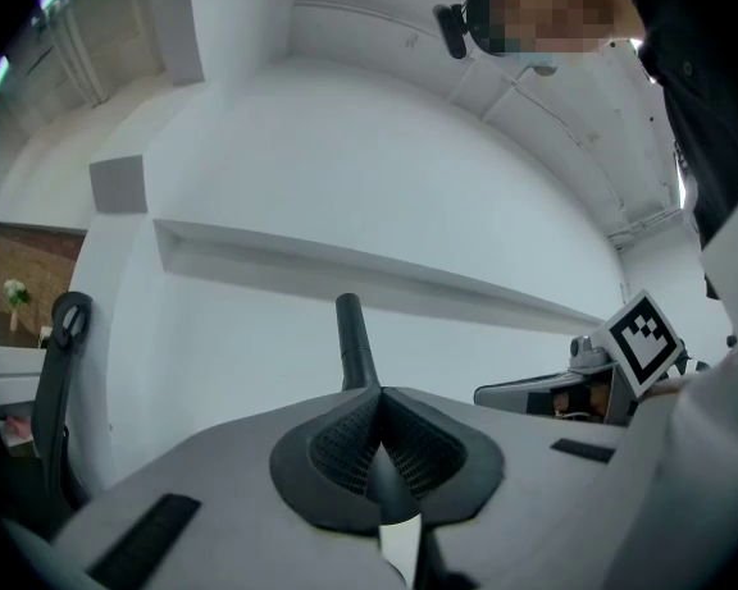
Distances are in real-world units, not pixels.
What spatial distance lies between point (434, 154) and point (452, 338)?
3.111 ft

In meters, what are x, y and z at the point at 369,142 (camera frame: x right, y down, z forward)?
(-0.005, -0.700, 0.750)

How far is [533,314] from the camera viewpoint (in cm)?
102.3

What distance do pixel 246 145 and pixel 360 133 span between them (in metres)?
0.507

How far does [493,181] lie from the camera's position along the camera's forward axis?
94.6 cm

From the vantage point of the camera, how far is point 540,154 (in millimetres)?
1280

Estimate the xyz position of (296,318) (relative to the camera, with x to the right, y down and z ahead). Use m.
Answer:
(-0.262, 0.084, 0.678)

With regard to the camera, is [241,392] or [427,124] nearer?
[241,392]

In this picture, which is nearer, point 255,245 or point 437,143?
point 255,245

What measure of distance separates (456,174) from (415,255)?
594 mm

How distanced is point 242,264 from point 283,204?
0.281 meters

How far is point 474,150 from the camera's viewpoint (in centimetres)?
97.8

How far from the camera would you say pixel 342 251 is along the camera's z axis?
63.8cm

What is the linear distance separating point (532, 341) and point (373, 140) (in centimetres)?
145.4

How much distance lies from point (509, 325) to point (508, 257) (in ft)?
1.308

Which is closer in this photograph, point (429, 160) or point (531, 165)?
point (429, 160)

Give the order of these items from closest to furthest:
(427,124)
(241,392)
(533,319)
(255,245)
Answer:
1. (241,392)
2. (255,245)
3. (427,124)
4. (533,319)

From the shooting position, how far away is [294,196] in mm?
605

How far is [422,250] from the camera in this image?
0.683 meters

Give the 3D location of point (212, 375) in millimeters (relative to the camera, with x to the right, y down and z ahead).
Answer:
(-551, 282, 551)

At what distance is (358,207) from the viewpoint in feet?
2.151

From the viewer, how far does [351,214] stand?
643 mm

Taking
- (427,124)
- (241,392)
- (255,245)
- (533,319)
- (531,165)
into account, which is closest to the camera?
(241,392)
